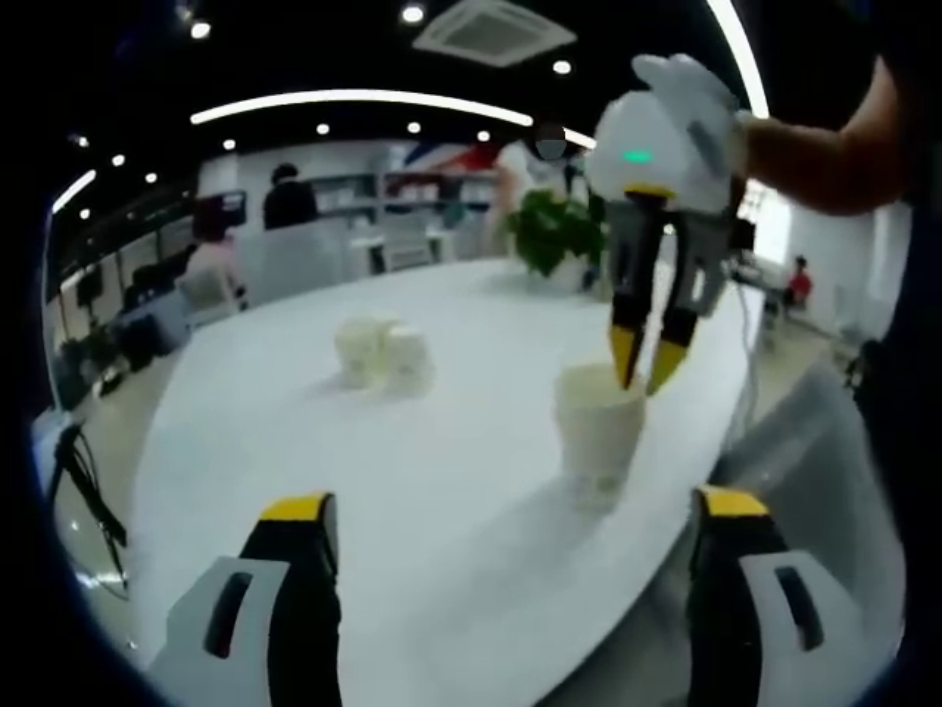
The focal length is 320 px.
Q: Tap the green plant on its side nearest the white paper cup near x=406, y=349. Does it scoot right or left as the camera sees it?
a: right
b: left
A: a
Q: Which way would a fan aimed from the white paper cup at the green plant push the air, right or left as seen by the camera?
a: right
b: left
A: a
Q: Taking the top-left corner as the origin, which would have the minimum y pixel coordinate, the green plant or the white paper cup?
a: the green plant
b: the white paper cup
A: a
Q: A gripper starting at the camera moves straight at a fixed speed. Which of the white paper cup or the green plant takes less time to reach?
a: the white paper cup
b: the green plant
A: a
